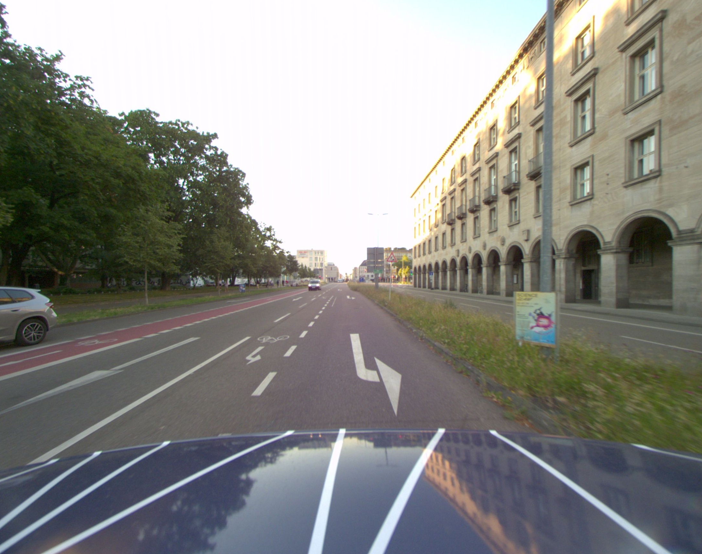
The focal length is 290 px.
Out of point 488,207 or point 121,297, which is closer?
point 121,297

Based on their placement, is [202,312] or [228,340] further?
[202,312]

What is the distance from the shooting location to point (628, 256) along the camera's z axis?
19.3 metres

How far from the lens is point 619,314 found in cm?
1447

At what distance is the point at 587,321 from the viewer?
1275cm

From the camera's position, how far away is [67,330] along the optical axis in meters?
10.8

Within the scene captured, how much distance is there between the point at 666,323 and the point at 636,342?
5964 mm

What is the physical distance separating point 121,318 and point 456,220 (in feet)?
121

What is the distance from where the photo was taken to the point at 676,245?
525 inches

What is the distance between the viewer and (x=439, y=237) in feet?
152

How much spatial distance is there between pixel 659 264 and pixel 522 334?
19348 mm

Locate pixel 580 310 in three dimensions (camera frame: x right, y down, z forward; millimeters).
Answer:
(12529, 1877, 16401)

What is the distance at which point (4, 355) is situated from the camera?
7.03 meters

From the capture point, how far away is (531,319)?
5053mm

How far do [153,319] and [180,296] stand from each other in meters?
17.0

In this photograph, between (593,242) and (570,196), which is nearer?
(570,196)

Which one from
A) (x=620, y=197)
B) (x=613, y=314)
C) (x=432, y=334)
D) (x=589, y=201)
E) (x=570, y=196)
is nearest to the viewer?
(x=432, y=334)

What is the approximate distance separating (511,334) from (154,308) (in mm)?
19210

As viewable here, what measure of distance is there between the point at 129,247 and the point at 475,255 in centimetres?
3204

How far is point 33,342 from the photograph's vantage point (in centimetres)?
750

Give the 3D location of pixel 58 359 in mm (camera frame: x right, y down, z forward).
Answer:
(-6769, 1904, 6524)

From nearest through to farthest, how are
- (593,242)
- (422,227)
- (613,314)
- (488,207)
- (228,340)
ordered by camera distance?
1. (228,340)
2. (613,314)
3. (593,242)
4. (488,207)
5. (422,227)

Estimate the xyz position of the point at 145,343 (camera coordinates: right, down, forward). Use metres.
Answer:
(-5.81, 1.88, 8.04)
